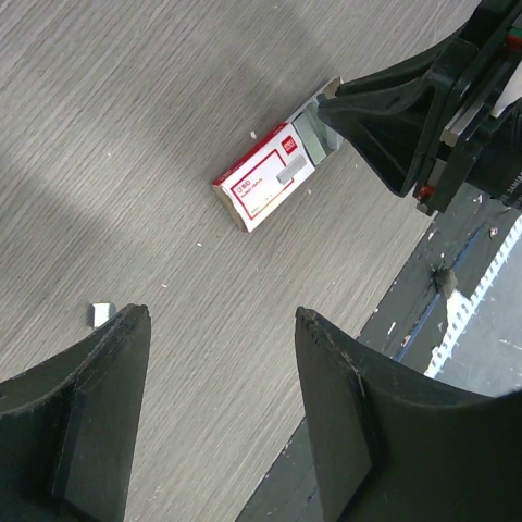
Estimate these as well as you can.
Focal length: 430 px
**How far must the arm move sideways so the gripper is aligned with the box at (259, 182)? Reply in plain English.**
Something like 2.3 cm right.

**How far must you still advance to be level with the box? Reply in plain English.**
It's 13.4 cm.

